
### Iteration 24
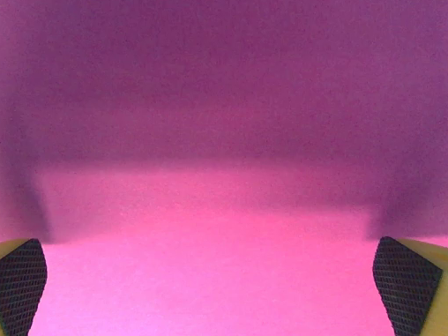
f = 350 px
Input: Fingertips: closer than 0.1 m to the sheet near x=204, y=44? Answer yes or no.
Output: yes

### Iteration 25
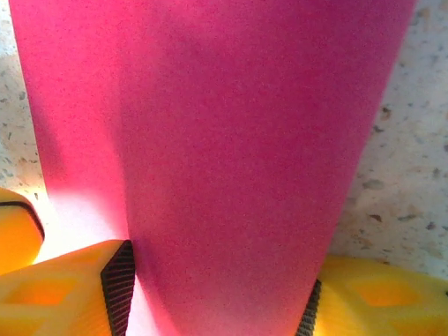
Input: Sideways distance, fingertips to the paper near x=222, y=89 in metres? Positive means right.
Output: 0.002
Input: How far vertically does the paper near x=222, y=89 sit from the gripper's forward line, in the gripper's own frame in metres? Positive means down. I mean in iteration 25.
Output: -0.049

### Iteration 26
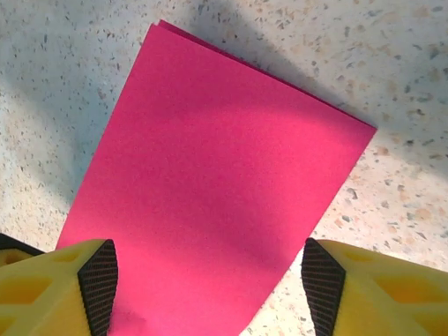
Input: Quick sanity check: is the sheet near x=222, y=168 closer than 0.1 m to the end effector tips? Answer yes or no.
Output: yes

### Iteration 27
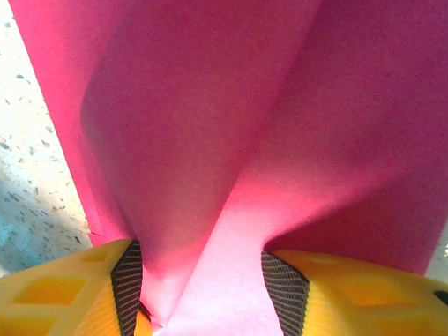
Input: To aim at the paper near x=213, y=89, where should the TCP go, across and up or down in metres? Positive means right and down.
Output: 0.000, -0.049

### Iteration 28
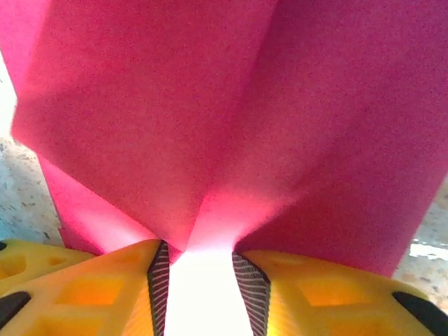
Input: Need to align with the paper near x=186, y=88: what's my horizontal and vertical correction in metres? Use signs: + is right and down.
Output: -0.005, -0.049

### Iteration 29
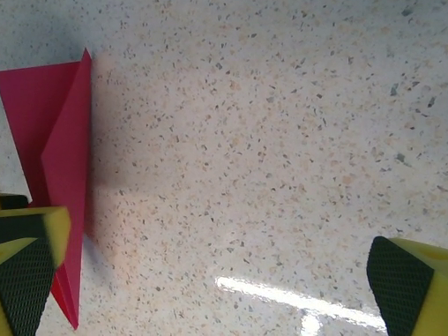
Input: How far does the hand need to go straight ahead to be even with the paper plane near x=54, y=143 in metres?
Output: 0.134
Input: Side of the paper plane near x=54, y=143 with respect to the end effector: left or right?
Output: left
